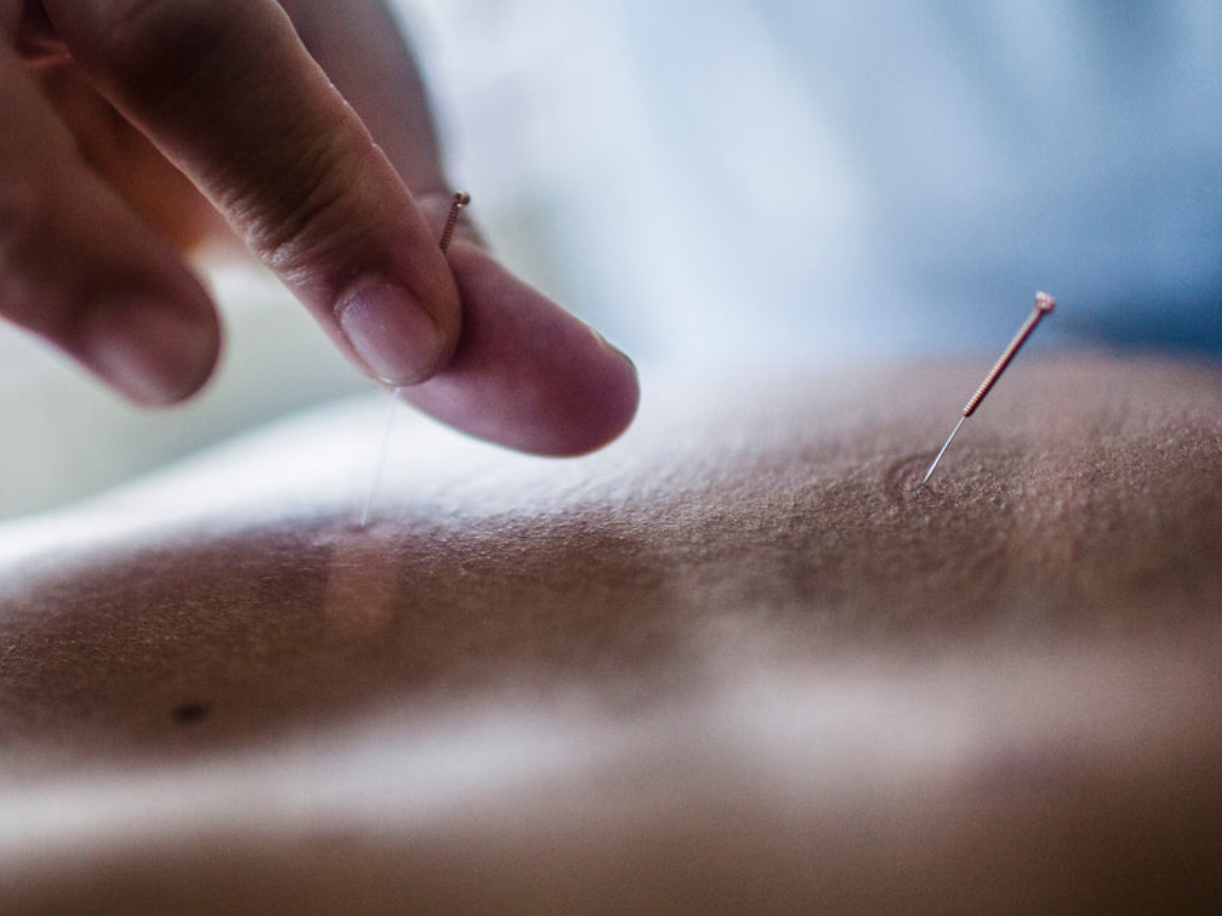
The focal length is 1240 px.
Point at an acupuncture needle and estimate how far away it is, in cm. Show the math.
Pixel: (398, 392)
Edges: (361, 525), (461, 192)
Apparent size = sqrt((461 - 361)^2 + (525 - 192)^2) = 348 px
True size: about 3.8 cm
Distance from the camera = focal length * true size / apparent size = 1240 * 3.8 / 348 = 13.5 cm
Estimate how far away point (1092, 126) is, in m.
0.185
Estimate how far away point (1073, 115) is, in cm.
18.7
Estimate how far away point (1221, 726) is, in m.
0.083
